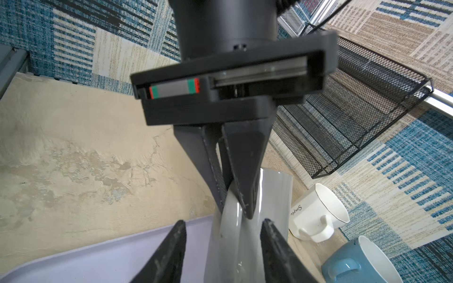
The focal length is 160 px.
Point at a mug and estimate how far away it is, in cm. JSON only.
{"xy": [318, 213], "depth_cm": 32.1}
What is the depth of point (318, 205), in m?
0.32
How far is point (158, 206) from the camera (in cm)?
26.2
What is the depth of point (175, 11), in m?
0.10
